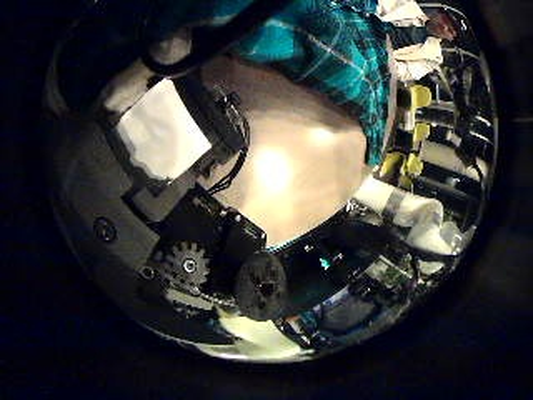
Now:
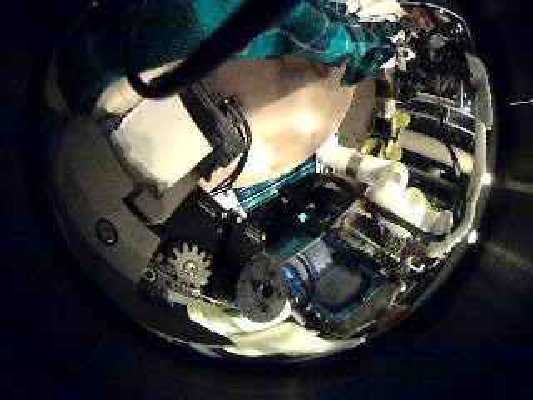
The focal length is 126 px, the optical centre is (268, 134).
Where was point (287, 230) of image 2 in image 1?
[307, 278]
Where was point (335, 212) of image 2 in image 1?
[364, 258]
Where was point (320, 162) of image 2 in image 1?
[352, 198]
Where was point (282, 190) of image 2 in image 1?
[306, 235]
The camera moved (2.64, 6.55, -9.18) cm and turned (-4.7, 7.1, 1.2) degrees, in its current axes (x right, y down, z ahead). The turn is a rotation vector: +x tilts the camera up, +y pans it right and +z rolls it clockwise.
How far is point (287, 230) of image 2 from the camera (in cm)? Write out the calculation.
Match in image 1: (307, 278)
Lens distortion: too large to triangulate
Depth by eye ~ 33.0 cm
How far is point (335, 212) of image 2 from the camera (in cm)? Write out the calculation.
Match in image 1: (364, 258)
Lens distortion: too large to triangulate
Depth by eye ~ 32.7 cm
